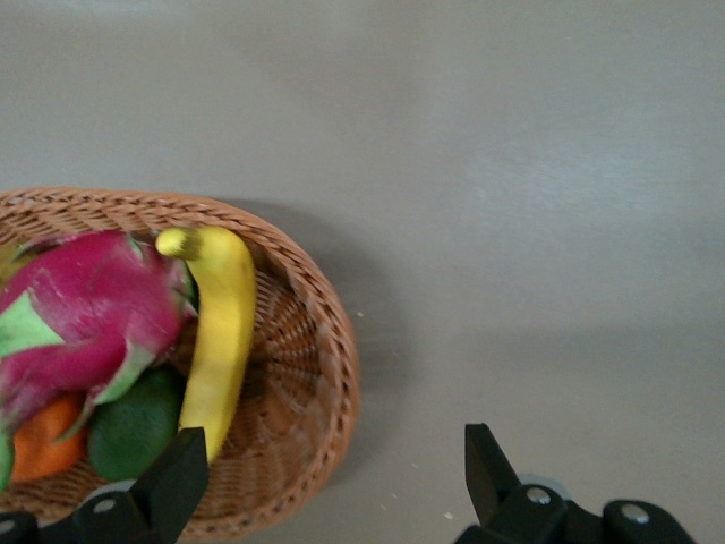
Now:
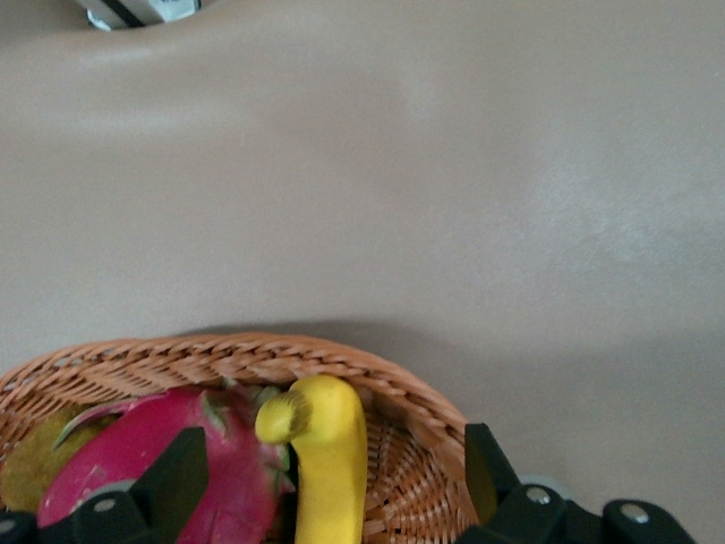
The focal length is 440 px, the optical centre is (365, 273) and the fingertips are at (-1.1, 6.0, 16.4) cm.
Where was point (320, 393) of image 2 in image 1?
[210, 234]
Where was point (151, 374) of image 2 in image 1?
[90, 218]
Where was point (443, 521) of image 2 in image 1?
[310, 358]
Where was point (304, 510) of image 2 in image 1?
[201, 328]
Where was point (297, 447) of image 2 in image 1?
[195, 274]
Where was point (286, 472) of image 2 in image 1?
[189, 298]
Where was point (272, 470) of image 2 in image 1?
[178, 294]
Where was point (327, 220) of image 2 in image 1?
[249, 117]
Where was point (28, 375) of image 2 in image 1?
out of view
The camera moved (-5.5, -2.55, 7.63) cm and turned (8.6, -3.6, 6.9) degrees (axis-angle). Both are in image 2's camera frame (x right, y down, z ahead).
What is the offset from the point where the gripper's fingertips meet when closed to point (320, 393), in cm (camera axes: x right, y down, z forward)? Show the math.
Match in image 1: (210, 234)
Lens distortion: small
With the camera's turn undone = (210, 234) rotated by (-8.6, 3.6, -6.9) degrees = (241, 317)
Shift in x = 241 - 320 = -79 px
Pixels from centre = 241 - 365 = -124 px
Depth = (focal length * move right - pixels from centre * move ahead) / shift = (440 * (-5.5) - (-124) * 7.63) / (-79) = (-2420 - (-946.12)) / (-79) = -1473.88 / (-79) = 18.7 cm
Right of the camera = (x - centre x) * depth / focal length = (320 - 365) * 18.7 / 440 = -1.9 cm
Down from the camera = (y - centre y) * depth / focal length = (393 - 273) * 18.7 / 440 = 5.1 cm
Offset = (right, down, depth) - fingertips = (-1.9, 5.1, 18.7) - (-1.1, 6.0, 16.4) = (-0.8, -0.9, 2.3) cm
Between the fingers? no
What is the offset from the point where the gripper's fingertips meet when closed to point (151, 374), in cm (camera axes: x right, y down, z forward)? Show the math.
Match in image 1: (90, 218)
Lens distortion: small
With the camera's turn undone = (90, 218) rotated by (-8.6, 3.6, -6.9) degrees = (127, 315)
Shift in y = 315 - 374 = -59 px
Pixels from centre = 315 - 273 = 42 px
Depth = (focal length * move down - pixels from centre * move ahead) / shift = (440 * (-2.55) - 42 * 7.63) / (-59) = (-1122 - 320.46) / (-59) = -1442.46 / (-59) = 24.4 cm
Right of the camera = (x - centre x) * depth / focal length = (151 - 365) * 24.4 / 440 = -11.9 cm
Down from the camera = (y - centre y) * depth / focal length = (374 - 273) * 24.4 / 440 = 5.6 cm
Offset = (right, down, depth) - fingertips = (-11.9, 5.6, 24.4) - (-1.1, 6.0, 16.4) = (-10.8, -0.4, 8.0) cm
Between the fingers? no
